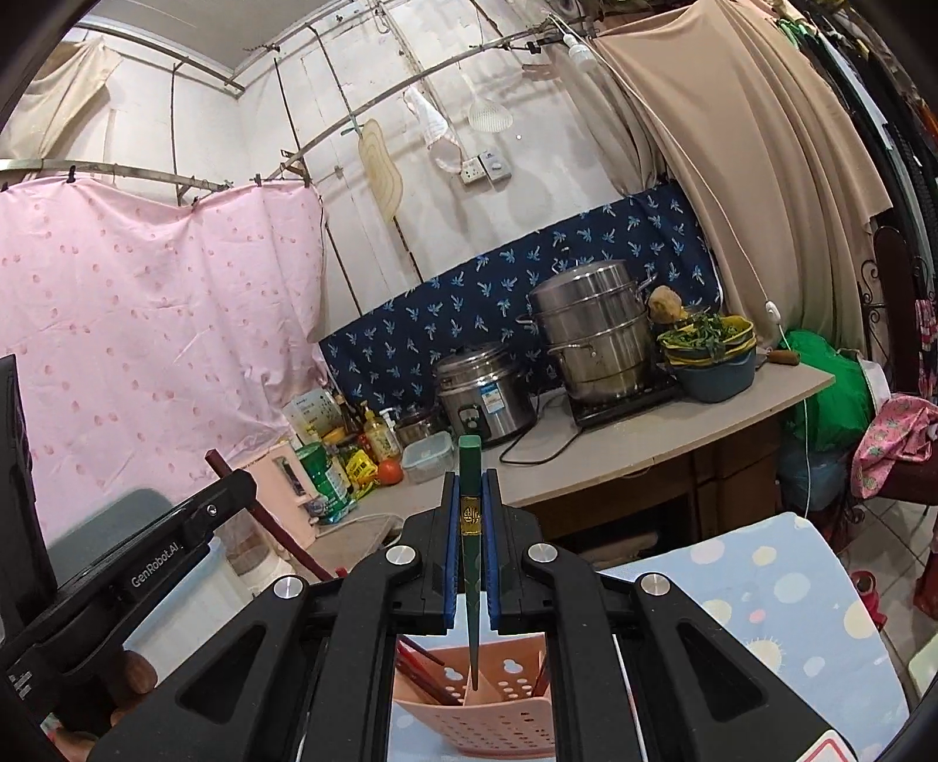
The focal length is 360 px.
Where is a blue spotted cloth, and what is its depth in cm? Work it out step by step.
Pixel: (382, 358)
Edge pixels: (494, 250), (553, 387)
Span in pixels = √((553 - 494)² + (387 - 250)²) = 149 px
True span ≈ 51.7 cm
Depth = focal length × true span / span in pixels = 360 × 51.7 / 149 = 124.9 cm
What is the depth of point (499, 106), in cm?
91.1
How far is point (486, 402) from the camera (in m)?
0.972
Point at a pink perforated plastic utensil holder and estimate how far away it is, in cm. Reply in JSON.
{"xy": [503, 665], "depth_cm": 25.7}
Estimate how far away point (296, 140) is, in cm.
121.3
